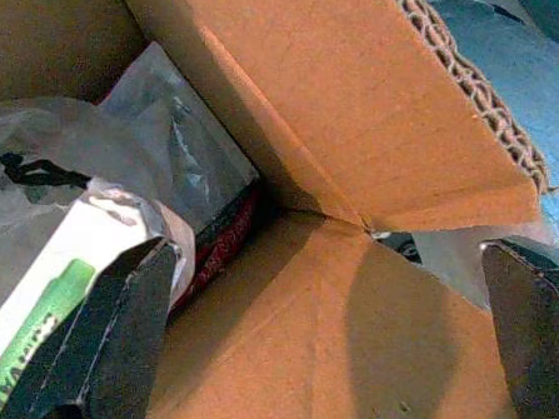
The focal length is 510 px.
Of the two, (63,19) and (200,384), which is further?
(63,19)

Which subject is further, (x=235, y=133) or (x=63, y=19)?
(x=235, y=133)

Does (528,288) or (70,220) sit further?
(70,220)

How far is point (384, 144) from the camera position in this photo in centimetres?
12.9

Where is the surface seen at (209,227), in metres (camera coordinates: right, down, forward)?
(-0.049, 0.012, 0.365)

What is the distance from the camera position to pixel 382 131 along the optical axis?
0.12 m

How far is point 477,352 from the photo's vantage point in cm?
11.8

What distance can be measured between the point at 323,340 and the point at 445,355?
4.8 centimetres

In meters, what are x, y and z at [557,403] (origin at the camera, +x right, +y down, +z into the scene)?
(0.043, 0.030, 0.078)

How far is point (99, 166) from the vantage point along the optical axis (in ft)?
0.92

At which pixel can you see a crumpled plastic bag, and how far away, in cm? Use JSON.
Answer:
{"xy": [30, 180], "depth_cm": 24.6}

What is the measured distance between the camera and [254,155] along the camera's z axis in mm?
335

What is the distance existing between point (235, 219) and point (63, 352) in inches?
11.67

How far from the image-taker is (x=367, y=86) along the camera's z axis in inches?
4.47

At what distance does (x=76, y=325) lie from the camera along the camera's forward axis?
0.255 feet

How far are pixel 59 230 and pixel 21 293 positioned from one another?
0.084 feet

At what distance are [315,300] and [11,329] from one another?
4.25 inches

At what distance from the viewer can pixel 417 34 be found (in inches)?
3.42

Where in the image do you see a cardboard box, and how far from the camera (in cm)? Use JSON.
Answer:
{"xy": [304, 94], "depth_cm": 14.9}
